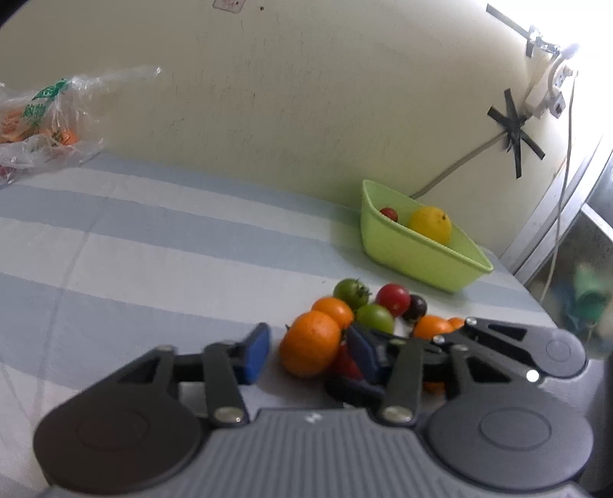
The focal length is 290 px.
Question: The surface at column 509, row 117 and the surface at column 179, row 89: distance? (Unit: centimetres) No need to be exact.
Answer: distance from the surface at column 509, row 117 to the surface at column 179, row 89 is roughly 52 centimetres

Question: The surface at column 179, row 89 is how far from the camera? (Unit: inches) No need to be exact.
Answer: The distance between the lens and the surface at column 179, row 89 is 10 inches.

